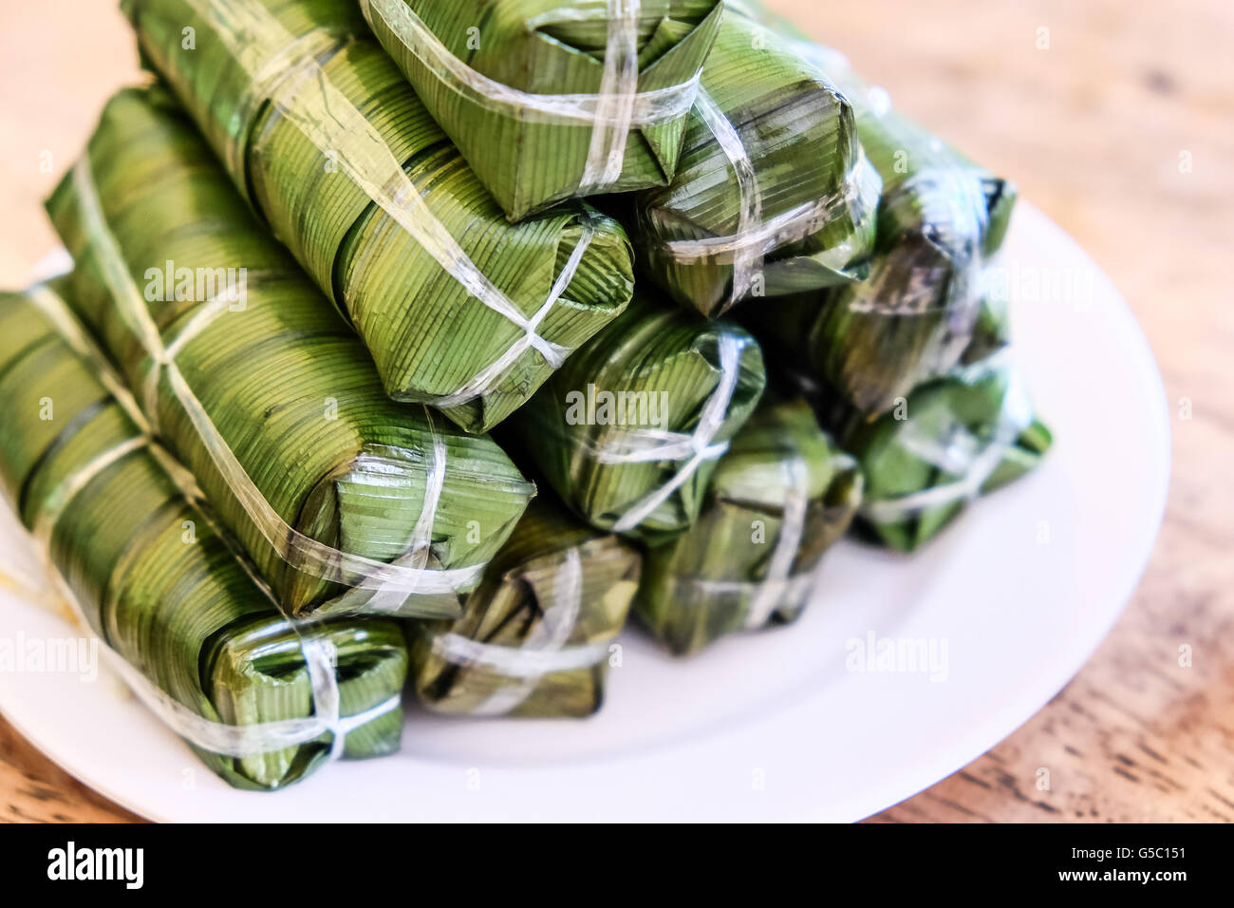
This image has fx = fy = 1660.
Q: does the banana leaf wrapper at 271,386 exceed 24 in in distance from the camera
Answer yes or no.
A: no
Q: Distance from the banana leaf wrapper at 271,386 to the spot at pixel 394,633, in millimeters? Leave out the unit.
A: 57
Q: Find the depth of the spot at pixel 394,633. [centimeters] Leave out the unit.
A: 33.6
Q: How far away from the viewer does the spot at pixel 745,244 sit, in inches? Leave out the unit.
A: 12.3
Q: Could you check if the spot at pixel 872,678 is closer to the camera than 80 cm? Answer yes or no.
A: yes
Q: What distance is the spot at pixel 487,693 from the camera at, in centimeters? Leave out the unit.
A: 34.7
